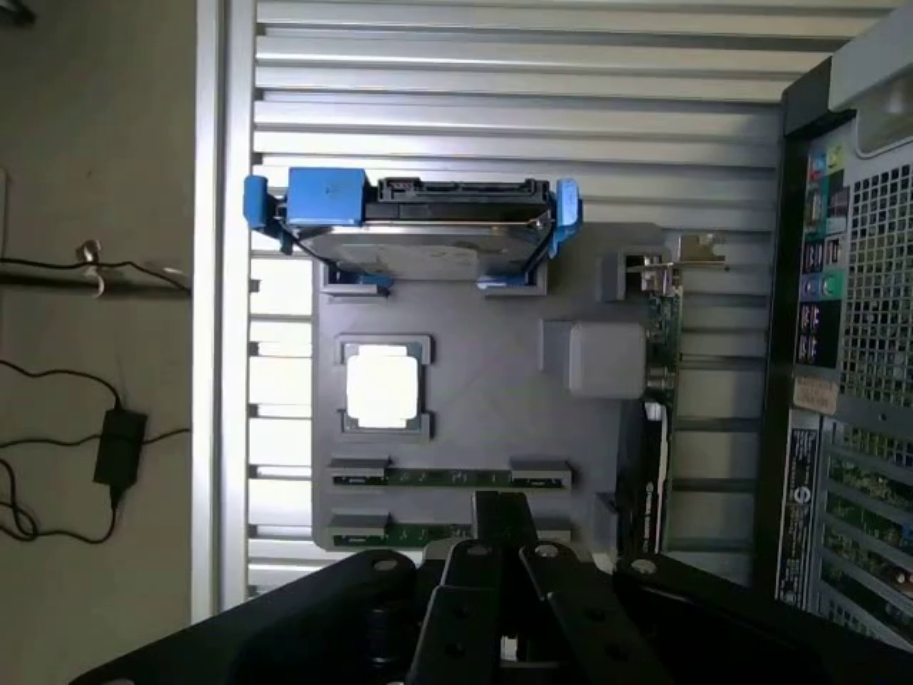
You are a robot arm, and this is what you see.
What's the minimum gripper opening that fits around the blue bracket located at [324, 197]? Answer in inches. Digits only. 1.1
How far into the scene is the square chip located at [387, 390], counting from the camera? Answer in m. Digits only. 0.336
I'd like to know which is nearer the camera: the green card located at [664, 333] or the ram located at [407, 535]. green card
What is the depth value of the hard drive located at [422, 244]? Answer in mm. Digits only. 221
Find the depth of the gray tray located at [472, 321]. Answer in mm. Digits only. 346
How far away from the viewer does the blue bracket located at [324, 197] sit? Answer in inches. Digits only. 7.6
